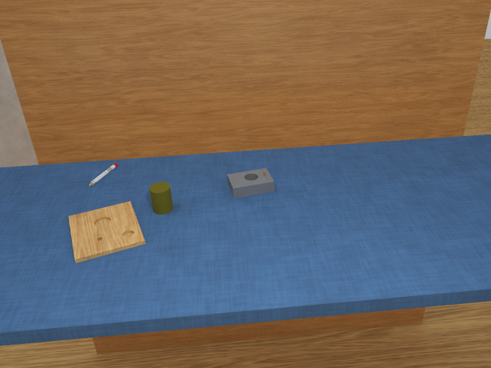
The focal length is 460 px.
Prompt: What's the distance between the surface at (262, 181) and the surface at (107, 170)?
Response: approximately 35.5 cm

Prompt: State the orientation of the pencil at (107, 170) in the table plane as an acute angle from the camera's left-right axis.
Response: approximately 68°

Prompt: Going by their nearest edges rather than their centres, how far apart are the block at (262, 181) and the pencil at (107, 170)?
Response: approximately 27.0 cm

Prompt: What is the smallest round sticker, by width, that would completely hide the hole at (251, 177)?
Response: approximately 2.8 cm

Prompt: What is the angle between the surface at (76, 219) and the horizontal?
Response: approximately 0°

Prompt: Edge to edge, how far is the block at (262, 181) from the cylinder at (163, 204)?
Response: approximately 12.0 cm

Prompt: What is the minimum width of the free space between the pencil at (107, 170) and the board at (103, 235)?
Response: approximately 10.3 cm

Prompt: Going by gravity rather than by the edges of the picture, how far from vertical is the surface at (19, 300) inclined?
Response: approximately 90°

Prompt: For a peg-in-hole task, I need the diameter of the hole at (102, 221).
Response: approximately 3.0 cm

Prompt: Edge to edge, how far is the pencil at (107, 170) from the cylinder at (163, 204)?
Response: approximately 16.8 cm

